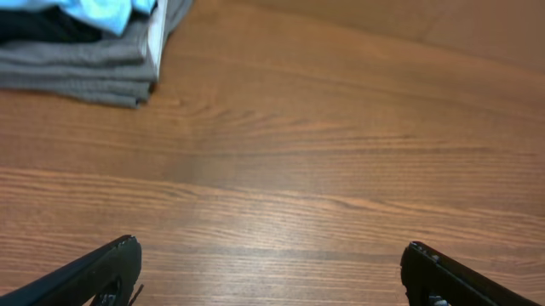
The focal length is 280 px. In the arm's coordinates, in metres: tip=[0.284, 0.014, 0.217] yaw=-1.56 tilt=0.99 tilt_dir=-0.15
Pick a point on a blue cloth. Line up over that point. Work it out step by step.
Blue cloth: at (105, 14)
Where the gripper would land: (220, 289)
Offset right in the picture ≈ -0.158 m
Offset up in the picture ≈ 0.260 m
Picture right, in the arm's axes = (cos(yaw), sin(yaw)) = (cos(-1.56), sin(-1.56)) = (0.011, -1.000)
Picture up, in the arm's axes = (-sin(yaw), cos(yaw)) = (1.000, 0.011)
Move = offset right × picture right + offset up × picture up = -0.158 × (0.011, -1.000) + 0.260 × (1.000, 0.011) = (0.258, 0.161) m
Goal = tip + move = (0.284, 0.014) + (0.258, 0.161) = (0.542, 0.175) m
Length of the move = √(0.258² + 0.161²) = 0.304 m
Already lined up (within 0.02 m)? 0.304 ≥ 0.02, so no
